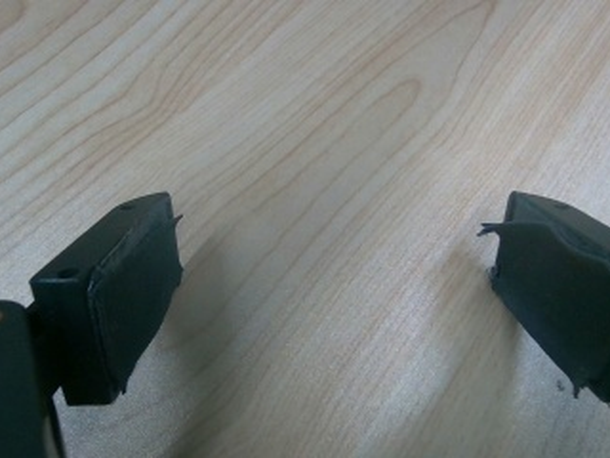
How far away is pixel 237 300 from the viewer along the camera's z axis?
104 millimetres

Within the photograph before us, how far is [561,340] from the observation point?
73 mm

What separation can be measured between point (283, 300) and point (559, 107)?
10.2 cm

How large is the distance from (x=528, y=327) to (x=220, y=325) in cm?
6.8

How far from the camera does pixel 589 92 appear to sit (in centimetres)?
12.7

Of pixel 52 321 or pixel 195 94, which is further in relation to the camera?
pixel 195 94

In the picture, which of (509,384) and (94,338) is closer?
(94,338)

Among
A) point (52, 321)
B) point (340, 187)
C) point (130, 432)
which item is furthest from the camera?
point (340, 187)

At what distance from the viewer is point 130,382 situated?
97mm

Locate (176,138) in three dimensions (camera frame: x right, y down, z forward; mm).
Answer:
(-38, -27, 122)

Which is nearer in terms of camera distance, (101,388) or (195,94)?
(101,388)

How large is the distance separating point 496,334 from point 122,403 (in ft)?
0.29

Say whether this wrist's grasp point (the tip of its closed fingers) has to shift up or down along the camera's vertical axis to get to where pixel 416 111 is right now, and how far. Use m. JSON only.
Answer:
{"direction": "up", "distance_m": 0.031}

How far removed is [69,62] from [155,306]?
3.92 inches

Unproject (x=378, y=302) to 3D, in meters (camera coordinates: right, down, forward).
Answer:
(0.018, 0.018, 0.103)

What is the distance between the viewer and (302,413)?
0.09 metres

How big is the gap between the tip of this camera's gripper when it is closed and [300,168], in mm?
17

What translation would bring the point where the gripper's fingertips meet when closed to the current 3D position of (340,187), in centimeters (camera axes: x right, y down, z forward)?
(0.4, -0.7, 0.7)

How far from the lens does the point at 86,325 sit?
0.204ft

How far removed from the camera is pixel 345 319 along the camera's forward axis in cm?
10.1

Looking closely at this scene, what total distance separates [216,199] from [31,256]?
0.05 meters

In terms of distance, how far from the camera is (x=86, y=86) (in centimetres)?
13.0

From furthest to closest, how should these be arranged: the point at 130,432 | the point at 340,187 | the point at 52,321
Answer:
1. the point at 340,187
2. the point at 130,432
3. the point at 52,321

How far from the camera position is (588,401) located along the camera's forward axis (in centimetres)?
9.3

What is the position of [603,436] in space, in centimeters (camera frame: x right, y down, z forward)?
(6.6, 4.6, 9.1)

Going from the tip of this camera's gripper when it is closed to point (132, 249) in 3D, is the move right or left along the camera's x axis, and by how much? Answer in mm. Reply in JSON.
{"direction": "left", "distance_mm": 36}

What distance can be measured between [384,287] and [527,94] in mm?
78
